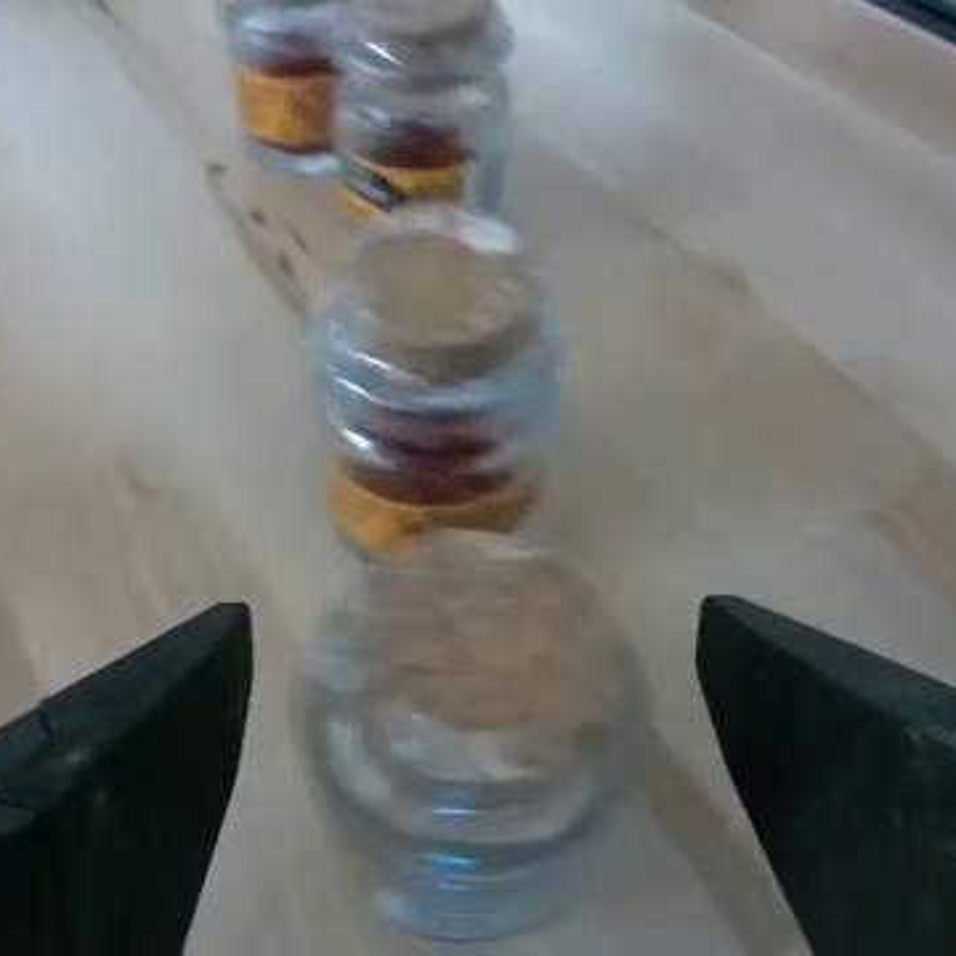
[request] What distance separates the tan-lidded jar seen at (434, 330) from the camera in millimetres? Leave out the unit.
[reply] 122
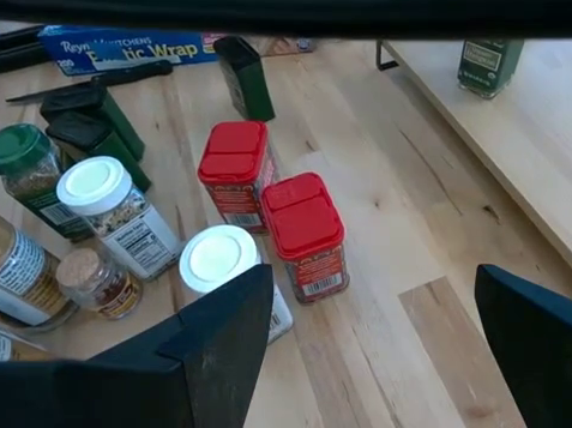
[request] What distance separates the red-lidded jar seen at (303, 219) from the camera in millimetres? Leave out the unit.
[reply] 262
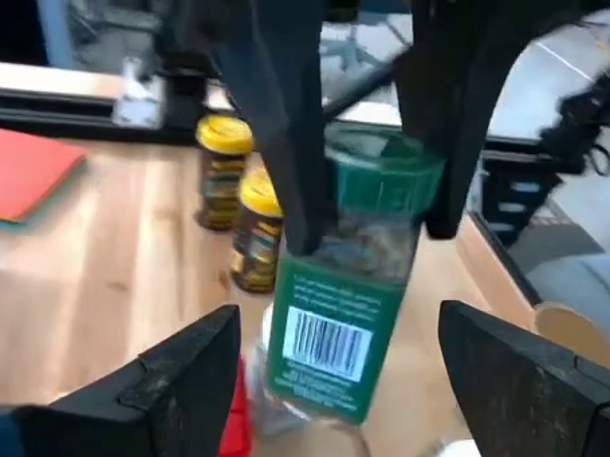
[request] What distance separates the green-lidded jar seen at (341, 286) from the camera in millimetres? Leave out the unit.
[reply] 135
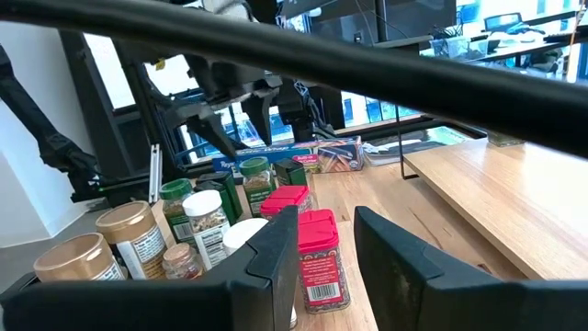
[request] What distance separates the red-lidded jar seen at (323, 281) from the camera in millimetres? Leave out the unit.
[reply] 282
